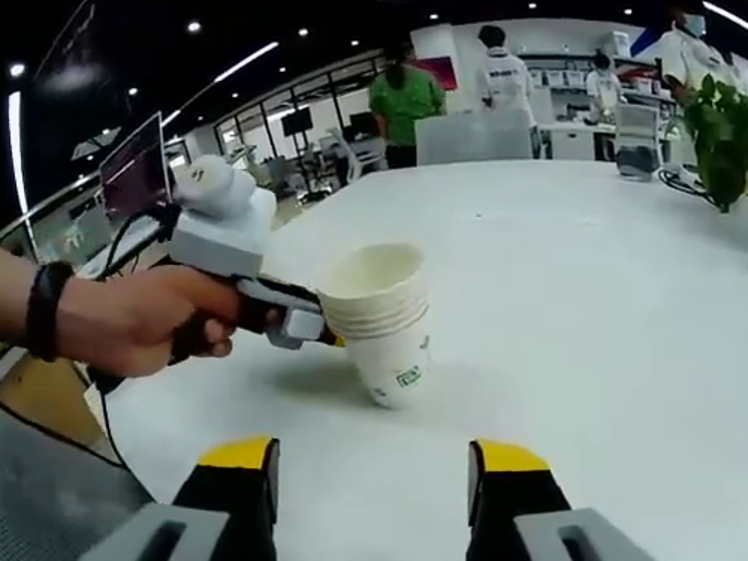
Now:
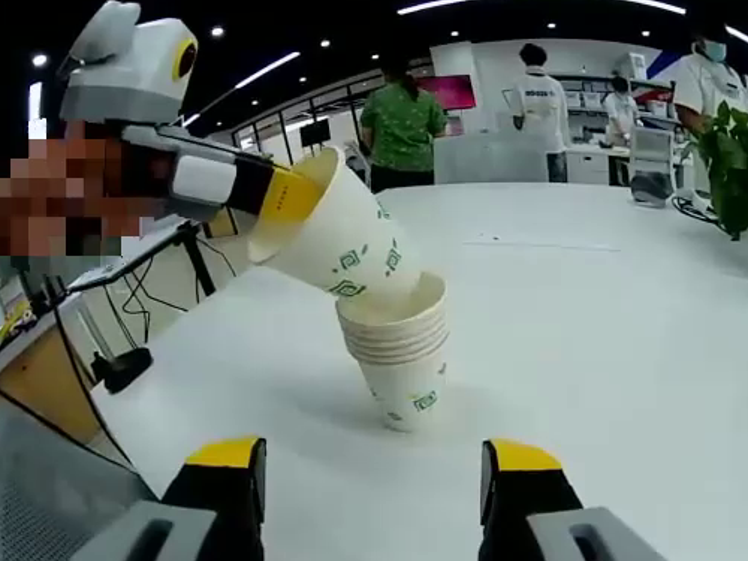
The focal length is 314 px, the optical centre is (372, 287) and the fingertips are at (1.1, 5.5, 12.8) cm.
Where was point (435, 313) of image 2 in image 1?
[414, 284]
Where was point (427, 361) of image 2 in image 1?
[408, 333]
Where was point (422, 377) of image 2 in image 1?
[404, 351]
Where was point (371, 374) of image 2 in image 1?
[353, 350]
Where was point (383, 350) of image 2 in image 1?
[363, 324]
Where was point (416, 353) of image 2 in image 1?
[396, 325]
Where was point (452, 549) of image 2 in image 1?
[442, 531]
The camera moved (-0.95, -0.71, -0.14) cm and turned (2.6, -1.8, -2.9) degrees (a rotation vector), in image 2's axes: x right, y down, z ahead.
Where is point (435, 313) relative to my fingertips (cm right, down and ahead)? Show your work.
Same point in image 1: (414, 284)
Lens distortion: too large to triangulate
Depth by eye ≈ 18.7 cm
Right of the camera = (x - centre x) * depth / focal length = (435 - 372) * 18.7 / 314 = 3.8 cm
Down from the camera = (y - centre y) * depth / focal length = (313 - 287) * 18.7 / 314 = 1.5 cm
From the fingertips = (right, down, depth) - fingertips = (3.8, 1.5, 18.7) - (1.1, 5.5, 12.8) = (2.7, -4.0, 5.9) cm
If I closed now, would that point be between the fingertips? no
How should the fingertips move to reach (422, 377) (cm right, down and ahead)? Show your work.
Same point in image 1: (404, 351)
Lens distortion: too large to triangulate
Depth by eye ≈ 20.6 cm
Right of the camera ≈ 3.4 cm
Down from the camera ≈ 6.2 cm
From the fingertips = (right, down, depth) - fingertips = (3.4, 6.2, 20.6) - (1.1, 5.5, 12.8) = (2.3, 0.7, 7.8) cm
If I closed now, would that point be between the fingertips? no
